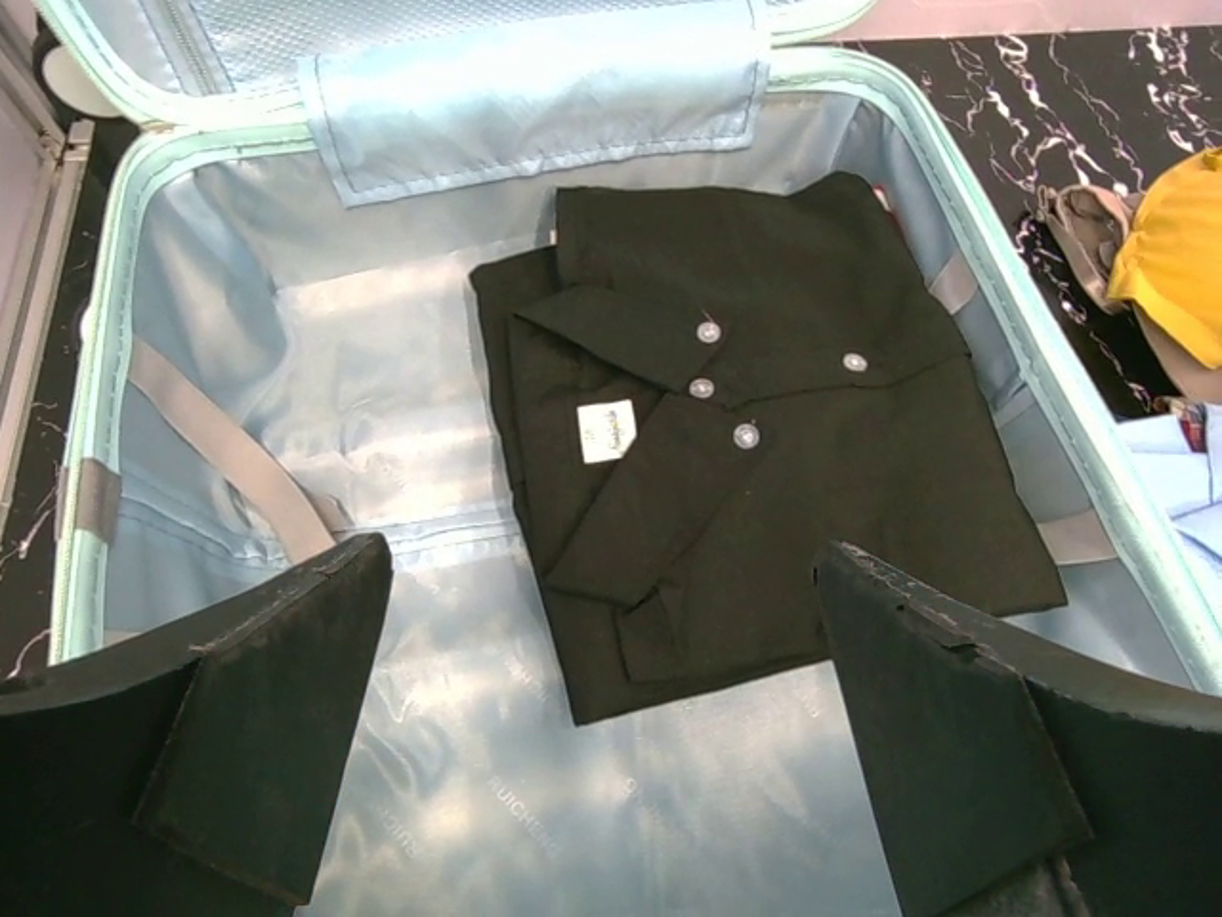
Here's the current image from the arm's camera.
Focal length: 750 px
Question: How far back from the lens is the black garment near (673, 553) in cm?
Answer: 34.0 centimetres.

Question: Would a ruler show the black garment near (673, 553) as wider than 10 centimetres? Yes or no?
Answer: Yes.

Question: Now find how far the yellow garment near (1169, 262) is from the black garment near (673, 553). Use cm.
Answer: 37.6 centimetres.

